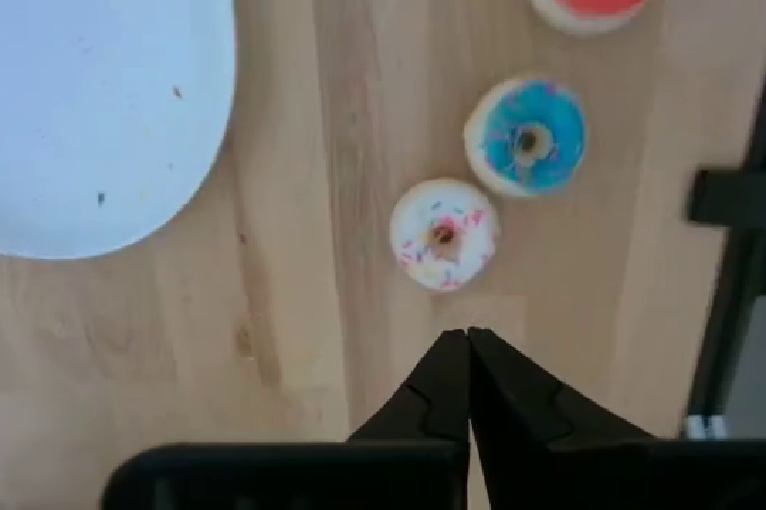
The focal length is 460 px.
Distance from the claw tips to the small white-pink sprinkled donut at (446, 231) is estimated at 10 cm.
Seen from the gripper's frame, the fingertips reach the small blue donut at (526, 125) by moving 3 cm right, 4 cm up and 9 cm forward.
The left/right gap between the gripper fingers and the white plate at (98, 77) measures 15 cm left.
Moving straight along its axis, the tool tip reaches the level of the white plate at (98, 77) after 11 cm.
